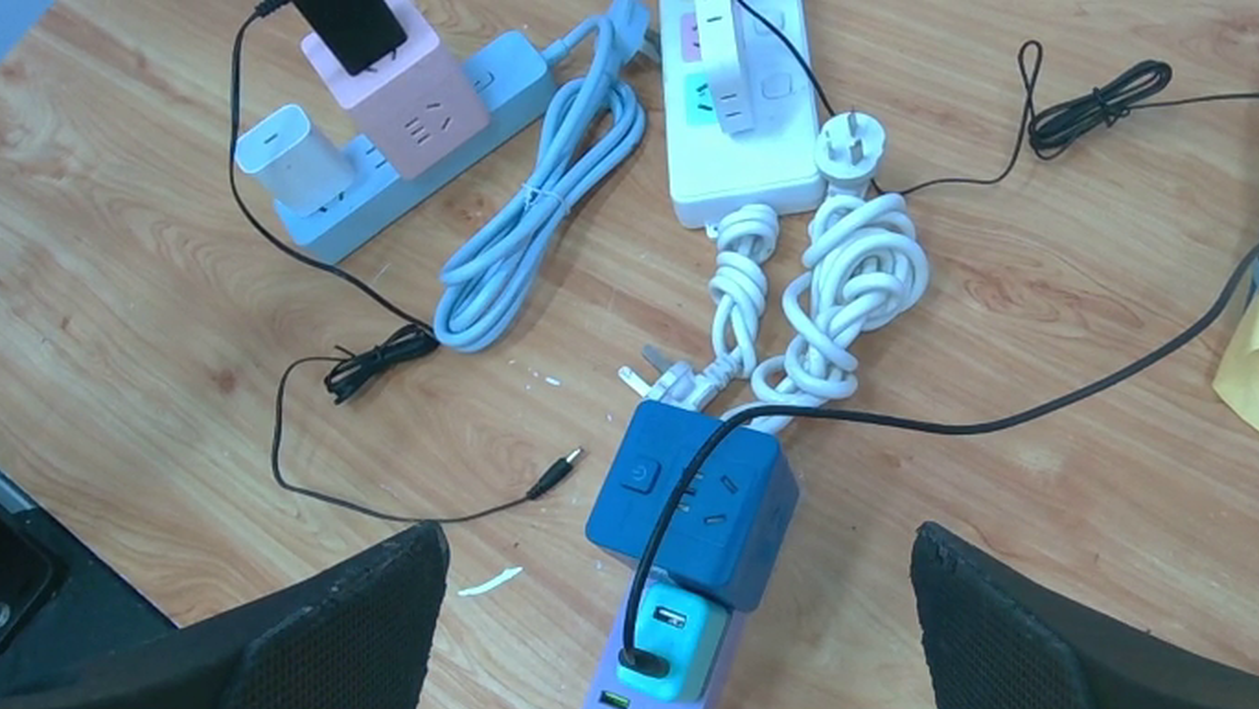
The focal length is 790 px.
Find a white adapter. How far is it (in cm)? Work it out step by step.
Location: (284, 151)
Endpoints: (267, 187), (324, 135)
Span in the image = √((324 − 267)² + (187 − 135)²) = 77 px
Actual span ≈ 4.1 cm
Distance from the camera = focal length × actual span ÷ span in the image = 790 × 4.1 ÷ 77 = 42.1 cm
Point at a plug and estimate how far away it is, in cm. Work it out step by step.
Location: (849, 148)
Endpoints: (830, 191), (865, 114)
Span in the image = √((865 − 830)² + (191 − 114)²) = 85 px
Actual span ≈ 3.9 cm
Distance from the camera = focal length × actual span ÷ span in the image = 790 × 3.9 ÷ 85 = 36.2 cm
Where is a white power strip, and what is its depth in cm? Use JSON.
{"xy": [751, 166], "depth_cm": 39.7}
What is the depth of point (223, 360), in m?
0.455
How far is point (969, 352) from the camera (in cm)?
38.0
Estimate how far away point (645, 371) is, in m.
0.407
